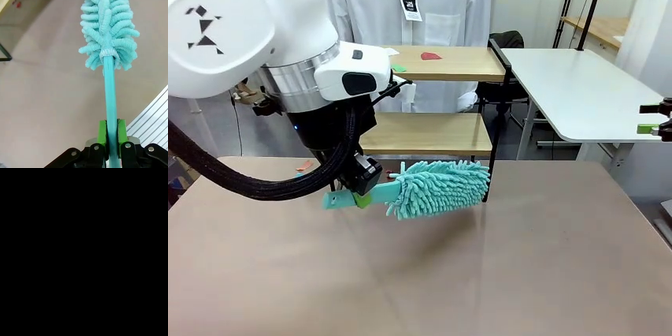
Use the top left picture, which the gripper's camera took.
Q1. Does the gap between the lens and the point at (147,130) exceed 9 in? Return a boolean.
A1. true

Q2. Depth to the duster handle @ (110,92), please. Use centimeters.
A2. 13.2 cm

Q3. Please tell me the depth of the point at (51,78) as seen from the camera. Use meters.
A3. 0.405 m

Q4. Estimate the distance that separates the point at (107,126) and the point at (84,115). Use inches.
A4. 11.2 in

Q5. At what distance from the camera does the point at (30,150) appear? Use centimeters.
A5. 45.6 cm

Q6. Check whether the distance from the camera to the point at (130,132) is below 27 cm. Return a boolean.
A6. false

